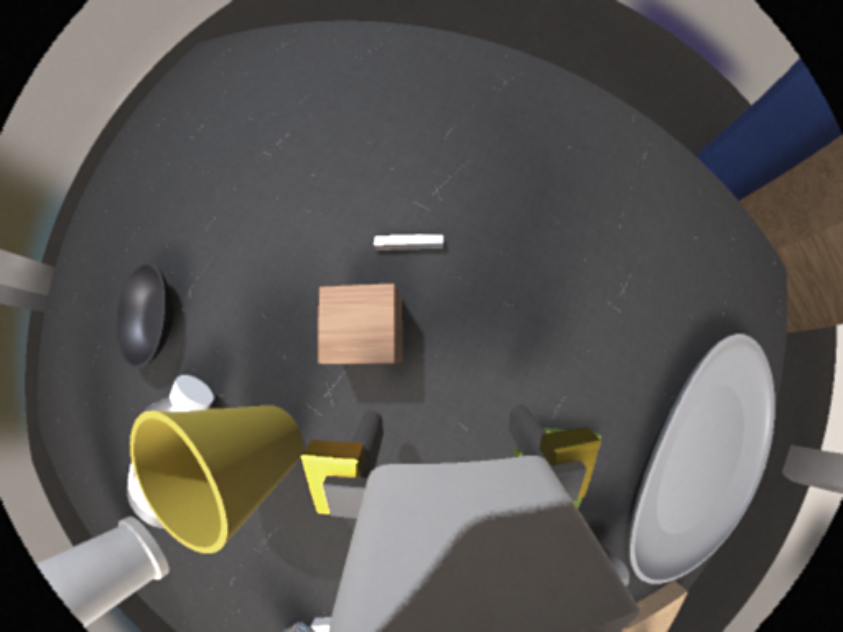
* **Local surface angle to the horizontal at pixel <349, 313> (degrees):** 0
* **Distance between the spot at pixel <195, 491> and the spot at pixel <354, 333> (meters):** 0.134
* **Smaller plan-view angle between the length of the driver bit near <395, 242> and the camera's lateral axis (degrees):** 0
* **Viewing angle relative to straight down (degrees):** 8
